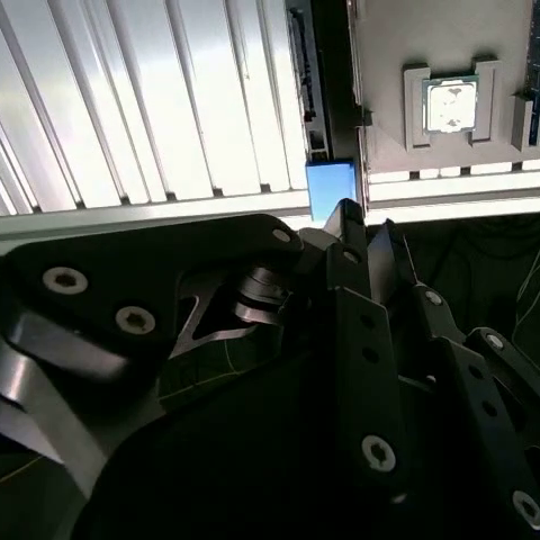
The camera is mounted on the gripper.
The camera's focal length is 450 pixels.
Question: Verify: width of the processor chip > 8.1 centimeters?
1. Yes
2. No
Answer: 2.

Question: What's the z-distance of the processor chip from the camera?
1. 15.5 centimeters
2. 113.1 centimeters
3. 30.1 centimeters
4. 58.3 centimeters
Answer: 3.

